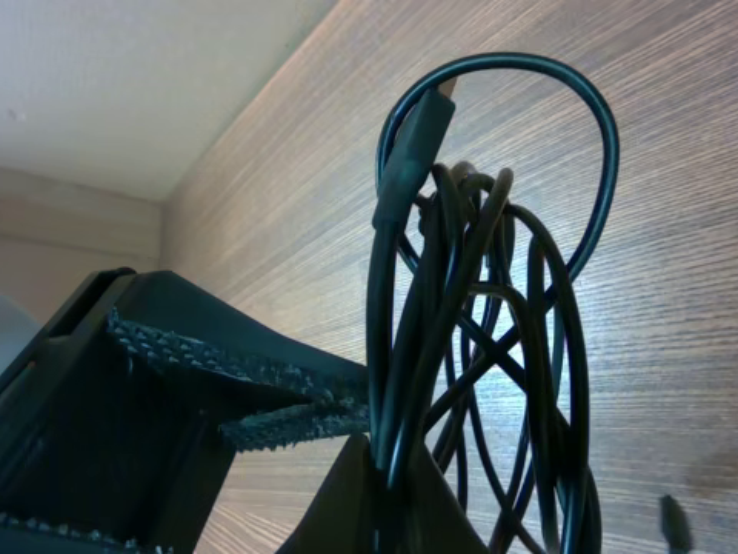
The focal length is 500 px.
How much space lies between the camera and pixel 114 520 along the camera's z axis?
0.426 feet

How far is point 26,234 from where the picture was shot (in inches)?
32.53

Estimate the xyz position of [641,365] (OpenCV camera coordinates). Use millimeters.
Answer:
(127, 41, 225)

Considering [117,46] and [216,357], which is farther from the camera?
[117,46]

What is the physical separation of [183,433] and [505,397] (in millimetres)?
189

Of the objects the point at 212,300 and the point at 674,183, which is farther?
the point at 674,183

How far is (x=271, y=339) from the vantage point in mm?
122

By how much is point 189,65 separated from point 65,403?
584mm

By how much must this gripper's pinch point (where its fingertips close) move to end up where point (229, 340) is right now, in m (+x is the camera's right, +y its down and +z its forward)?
(-0.037, -0.019, 0.027)

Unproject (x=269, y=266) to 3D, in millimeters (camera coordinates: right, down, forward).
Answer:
(-108, -11, 553)

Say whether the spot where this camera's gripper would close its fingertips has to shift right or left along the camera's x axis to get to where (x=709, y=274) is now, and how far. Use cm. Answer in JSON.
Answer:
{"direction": "right", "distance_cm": 14.3}

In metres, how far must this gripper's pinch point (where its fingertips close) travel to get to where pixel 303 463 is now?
0.381

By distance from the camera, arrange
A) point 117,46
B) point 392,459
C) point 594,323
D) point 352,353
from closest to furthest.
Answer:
point 392,459, point 594,323, point 352,353, point 117,46

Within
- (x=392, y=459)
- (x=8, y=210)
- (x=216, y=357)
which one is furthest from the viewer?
(x=8, y=210)

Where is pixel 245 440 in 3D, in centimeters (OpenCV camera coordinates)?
(-3.9, 5.2, 15.9)

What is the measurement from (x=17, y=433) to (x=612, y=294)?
23.7 centimetres

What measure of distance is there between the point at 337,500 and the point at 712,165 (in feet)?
0.741

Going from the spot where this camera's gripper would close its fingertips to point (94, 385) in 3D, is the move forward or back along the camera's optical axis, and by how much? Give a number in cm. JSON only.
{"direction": "forward", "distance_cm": 3.0}

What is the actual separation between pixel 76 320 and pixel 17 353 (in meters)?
0.015

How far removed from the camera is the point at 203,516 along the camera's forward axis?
0.157 m

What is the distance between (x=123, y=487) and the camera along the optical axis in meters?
0.133

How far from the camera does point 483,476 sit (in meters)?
0.289

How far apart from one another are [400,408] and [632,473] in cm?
19.3

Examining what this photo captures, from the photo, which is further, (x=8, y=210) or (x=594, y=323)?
(x=8, y=210)

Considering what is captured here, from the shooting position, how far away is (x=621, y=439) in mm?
228

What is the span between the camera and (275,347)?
0.395ft

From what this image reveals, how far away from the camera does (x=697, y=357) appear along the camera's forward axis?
207 mm
